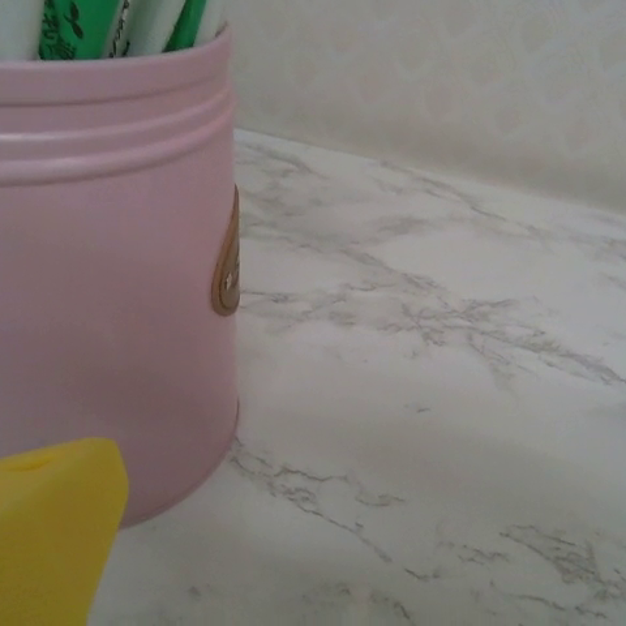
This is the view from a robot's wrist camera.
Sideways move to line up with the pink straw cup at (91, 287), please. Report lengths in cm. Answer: left 7.0 centimetres
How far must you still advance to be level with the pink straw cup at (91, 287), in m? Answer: around 0.039 metres
